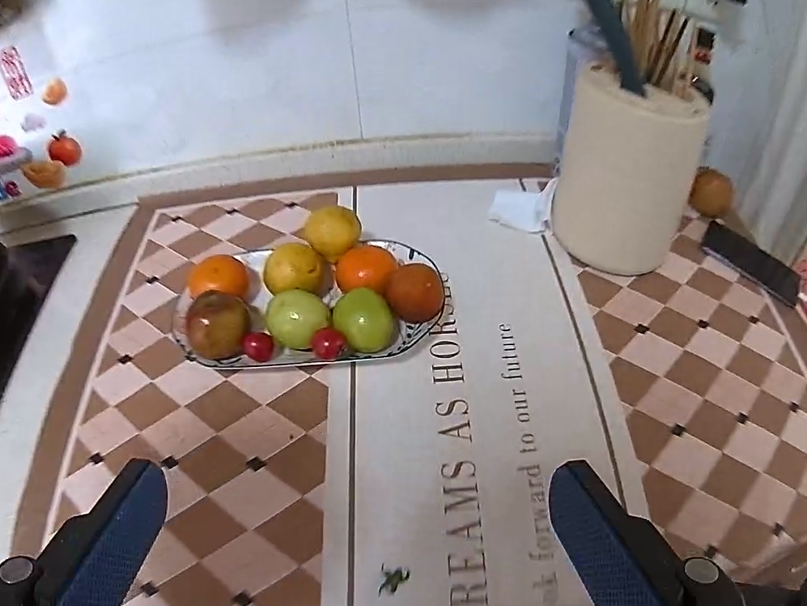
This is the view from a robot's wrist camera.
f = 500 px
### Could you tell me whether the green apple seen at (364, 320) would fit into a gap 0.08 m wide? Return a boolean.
true

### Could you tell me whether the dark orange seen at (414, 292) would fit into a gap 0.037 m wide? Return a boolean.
false

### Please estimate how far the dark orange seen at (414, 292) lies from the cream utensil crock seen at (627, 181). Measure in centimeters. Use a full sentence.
Measured in 3D, the distance from the dark orange seen at (414, 292) to the cream utensil crock seen at (627, 181) is 24.5 cm.

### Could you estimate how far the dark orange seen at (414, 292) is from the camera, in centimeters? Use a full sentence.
Seen from the camera, the dark orange seen at (414, 292) lies at a depth of 44.7 cm.

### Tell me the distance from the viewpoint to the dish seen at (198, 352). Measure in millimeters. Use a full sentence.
The z-distance from the camera to the dish seen at (198, 352) is 457 mm.

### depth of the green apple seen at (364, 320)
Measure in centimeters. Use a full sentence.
Along the camera's viewing axis, the green apple seen at (364, 320) is 44.3 cm out.

